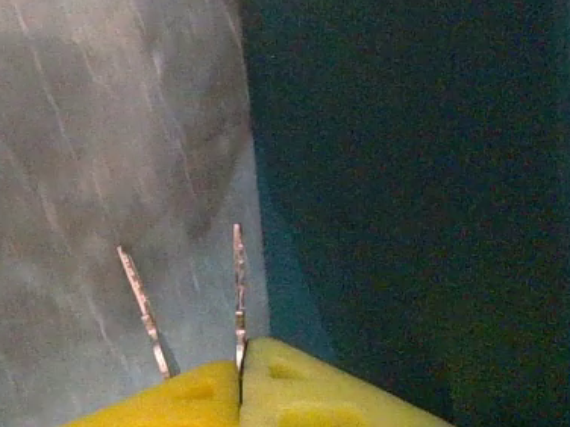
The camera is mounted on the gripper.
viewer distance to the key at pixel <237, 299> (cm) = 12
the blue swirl-painted tin at pixel <407, 124> distance from lens (cm) = 7
less depth (the surface at <294, 105> vs the surface at <428, 64>) = surface at <428, 64>
the surface at <158, 52> depth from viewpoint (cm) = 11
measured distance the blue swirl-painted tin at pixel <407, 124> to the key at pixel <237, 299> (cm) = 6
